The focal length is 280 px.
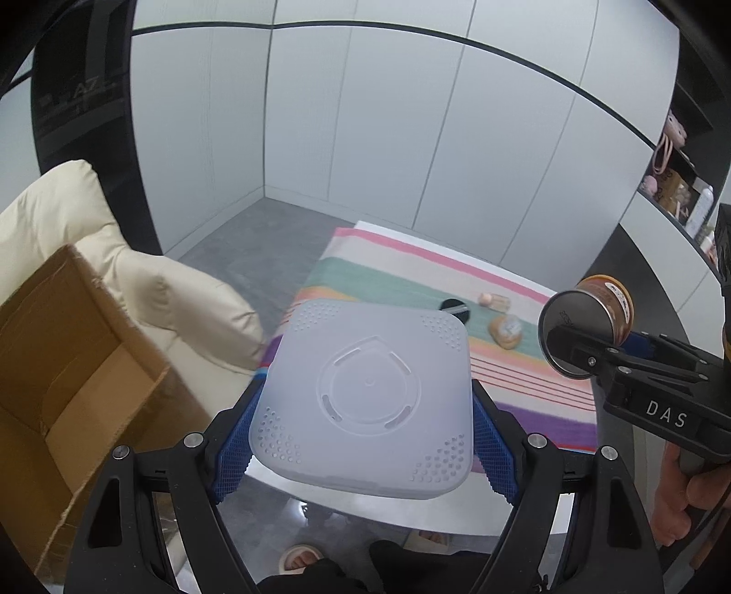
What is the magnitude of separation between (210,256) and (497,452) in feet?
4.294

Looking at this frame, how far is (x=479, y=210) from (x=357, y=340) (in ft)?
4.038

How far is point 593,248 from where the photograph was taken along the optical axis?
96.2 cm

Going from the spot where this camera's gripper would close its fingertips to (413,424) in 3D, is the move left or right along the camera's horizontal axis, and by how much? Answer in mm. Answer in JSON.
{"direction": "right", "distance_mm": 18}

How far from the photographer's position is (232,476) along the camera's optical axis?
0.069 meters

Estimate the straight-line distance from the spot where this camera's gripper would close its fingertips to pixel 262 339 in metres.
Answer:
0.277

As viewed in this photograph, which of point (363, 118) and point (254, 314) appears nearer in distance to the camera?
point (254, 314)

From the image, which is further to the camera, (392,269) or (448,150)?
(448,150)

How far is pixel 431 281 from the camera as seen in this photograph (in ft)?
1.684

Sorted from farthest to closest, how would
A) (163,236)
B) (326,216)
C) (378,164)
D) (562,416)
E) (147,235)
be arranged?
1. (326,216)
2. (378,164)
3. (163,236)
4. (147,235)
5. (562,416)

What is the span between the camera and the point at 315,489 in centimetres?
26.0

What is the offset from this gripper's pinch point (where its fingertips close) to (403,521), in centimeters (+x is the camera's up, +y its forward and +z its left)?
(-20.2, 11.5, -4.6)

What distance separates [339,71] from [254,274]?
97.5cm

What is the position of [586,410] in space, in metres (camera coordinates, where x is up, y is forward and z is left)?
(-0.184, 0.363, -0.406)

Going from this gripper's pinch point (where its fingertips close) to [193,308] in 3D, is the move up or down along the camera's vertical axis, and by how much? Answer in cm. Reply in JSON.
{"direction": "up", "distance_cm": 3.6}

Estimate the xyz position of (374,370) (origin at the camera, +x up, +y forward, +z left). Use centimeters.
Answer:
(-2.3, 10.1, -0.4)

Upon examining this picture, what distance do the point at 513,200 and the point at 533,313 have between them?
0.761 metres

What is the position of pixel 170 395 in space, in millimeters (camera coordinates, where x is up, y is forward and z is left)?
(-60, 155, 135)

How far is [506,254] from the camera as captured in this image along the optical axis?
1.212 metres

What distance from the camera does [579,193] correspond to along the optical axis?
2.788 ft

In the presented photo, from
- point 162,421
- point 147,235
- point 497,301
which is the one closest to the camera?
point 162,421

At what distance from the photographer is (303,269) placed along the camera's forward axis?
114.9 cm

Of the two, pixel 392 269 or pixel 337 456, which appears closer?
pixel 337 456

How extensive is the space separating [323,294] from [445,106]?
3.189 ft

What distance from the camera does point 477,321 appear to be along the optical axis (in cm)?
46.5

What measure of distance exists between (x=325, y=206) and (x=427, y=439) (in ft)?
4.868

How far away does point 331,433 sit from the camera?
3.48 inches
